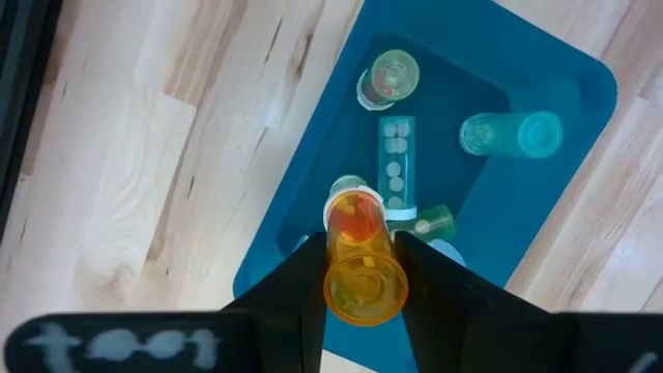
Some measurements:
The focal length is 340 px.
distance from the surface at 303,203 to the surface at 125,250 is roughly 13 cm
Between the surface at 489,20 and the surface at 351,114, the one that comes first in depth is the surface at 489,20.
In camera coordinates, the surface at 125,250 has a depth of 23 cm.
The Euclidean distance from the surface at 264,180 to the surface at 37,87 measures 15 cm.
